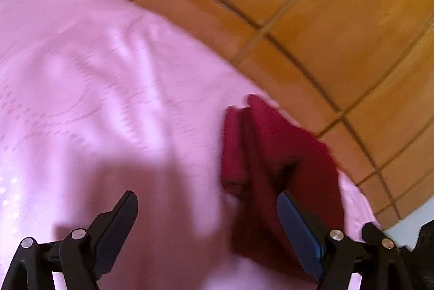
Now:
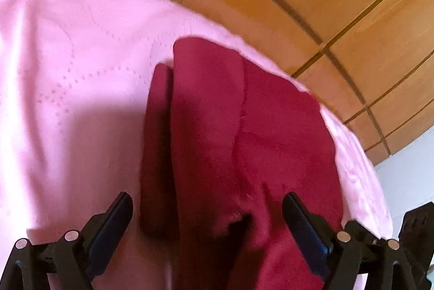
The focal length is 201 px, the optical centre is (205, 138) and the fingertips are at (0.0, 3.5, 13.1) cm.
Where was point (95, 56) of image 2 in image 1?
[191, 90]
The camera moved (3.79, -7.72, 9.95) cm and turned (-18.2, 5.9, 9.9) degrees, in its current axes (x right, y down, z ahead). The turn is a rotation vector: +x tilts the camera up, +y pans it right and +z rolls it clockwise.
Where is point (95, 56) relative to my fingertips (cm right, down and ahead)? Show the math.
In image 1: (191, 90)
Lens distortion: too large to triangulate
Depth: about 16.8 cm
Right of the camera: about -11.1 cm
Down from the camera: about -8.2 cm
From the fingertips = (right, down, depth) - fingertips = (-11.1, -8.2, 16.8) - (0.0, 3.5, 13.1) = (-11.1, -11.7, 3.7) cm
Would the fingertips close on that exact spot? no
